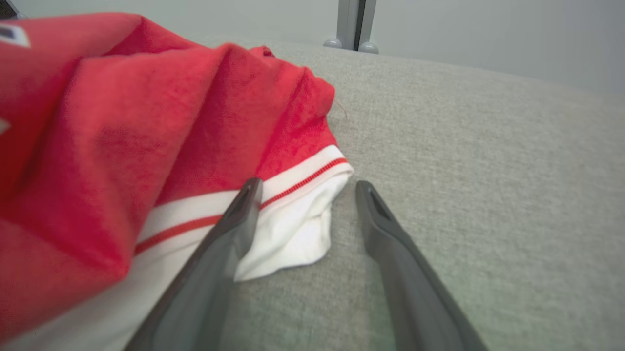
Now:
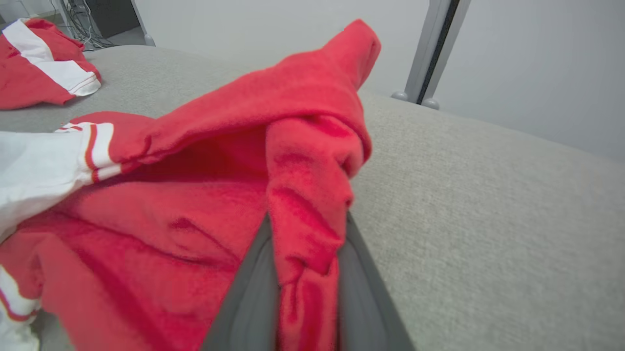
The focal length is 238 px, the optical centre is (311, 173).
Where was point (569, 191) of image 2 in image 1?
[541, 149]
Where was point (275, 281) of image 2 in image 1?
moved
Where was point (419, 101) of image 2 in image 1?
[355, 47]
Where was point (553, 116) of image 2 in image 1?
[503, 45]
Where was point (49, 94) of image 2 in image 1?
out of view
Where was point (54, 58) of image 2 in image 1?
out of view
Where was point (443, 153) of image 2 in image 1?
[356, 116]
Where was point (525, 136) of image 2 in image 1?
[474, 72]
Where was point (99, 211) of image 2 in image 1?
out of view
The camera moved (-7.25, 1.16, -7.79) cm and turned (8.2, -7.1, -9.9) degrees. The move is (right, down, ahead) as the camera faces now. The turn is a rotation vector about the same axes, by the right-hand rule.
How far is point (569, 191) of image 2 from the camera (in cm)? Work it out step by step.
In image 1: (541, 149)
Lens distortion: too large to triangulate
Depth by eye ≈ 18.5 cm
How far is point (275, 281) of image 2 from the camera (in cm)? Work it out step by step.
In image 1: it moved, so can't triangulate
Depth by eye ≈ 6.7 cm
